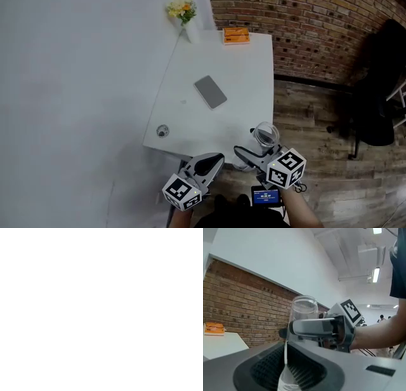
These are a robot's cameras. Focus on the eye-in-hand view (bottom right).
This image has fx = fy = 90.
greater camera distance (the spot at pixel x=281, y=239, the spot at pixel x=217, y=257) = The spot at pixel x=281, y=239.
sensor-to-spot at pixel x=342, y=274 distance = 3536 millimetres.
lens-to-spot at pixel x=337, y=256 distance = 2571 millimetres.
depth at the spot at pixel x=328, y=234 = 1800 millimetres.
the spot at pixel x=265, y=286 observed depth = 1078 millimetres.
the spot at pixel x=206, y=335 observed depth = 381 millimetres.
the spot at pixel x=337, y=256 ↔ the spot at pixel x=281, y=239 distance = 2198 millimetres.
